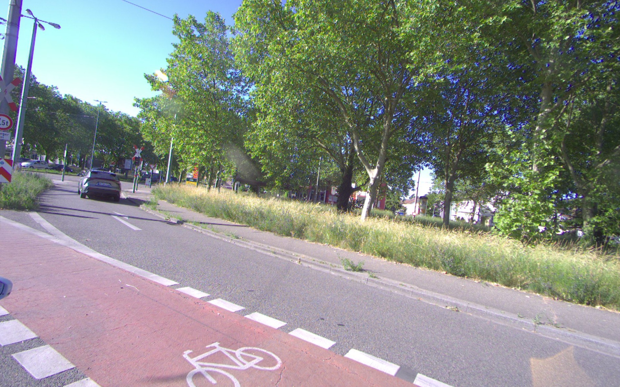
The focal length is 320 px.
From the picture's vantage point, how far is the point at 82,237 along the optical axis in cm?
759

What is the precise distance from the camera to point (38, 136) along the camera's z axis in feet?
198

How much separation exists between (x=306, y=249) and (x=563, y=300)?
6.21 meters

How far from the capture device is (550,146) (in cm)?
1113

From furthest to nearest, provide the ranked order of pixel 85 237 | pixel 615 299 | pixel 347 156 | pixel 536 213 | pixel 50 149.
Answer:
pixel 50 149 > pixel 347 156 > pixel 536 213 > pixel 85 237 > pixel 615 299

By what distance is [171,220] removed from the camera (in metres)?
13.5

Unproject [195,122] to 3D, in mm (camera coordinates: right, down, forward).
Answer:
(-8466, -5665, 23355)

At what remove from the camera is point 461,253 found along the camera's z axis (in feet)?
27.3

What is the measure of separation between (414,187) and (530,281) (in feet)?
166

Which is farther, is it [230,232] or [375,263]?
[230,232]

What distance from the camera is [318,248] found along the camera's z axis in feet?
32.6

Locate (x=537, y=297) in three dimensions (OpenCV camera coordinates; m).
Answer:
(4.83, 1.95, 6.81)

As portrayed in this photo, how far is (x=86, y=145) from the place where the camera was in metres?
69.3

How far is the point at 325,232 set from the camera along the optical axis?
36.4 feet

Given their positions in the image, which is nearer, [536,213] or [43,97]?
[536,213]

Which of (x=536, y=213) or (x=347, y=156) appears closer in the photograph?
(x=536, y=213)

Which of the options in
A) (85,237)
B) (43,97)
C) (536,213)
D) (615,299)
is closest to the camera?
(615,299)

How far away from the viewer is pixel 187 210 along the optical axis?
1723cm

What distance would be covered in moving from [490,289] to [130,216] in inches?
515

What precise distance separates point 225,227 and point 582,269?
1085 cm

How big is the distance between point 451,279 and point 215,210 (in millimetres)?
11292

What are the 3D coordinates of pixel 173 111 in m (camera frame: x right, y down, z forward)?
(-9.60, -6.09, 22.24)

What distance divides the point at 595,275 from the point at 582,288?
383 millimetres
